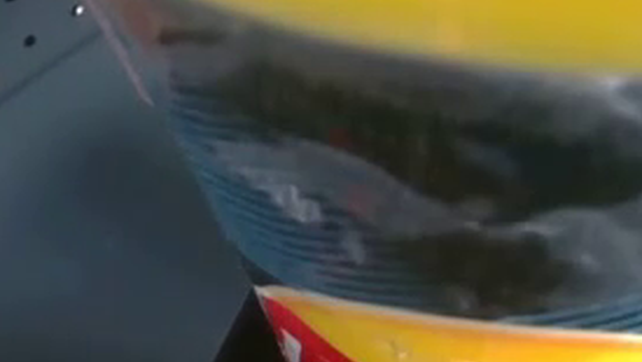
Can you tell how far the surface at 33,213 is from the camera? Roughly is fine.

31 centimeters

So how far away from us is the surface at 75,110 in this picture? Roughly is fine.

34 centimeters

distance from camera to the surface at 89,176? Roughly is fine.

32 centimeters

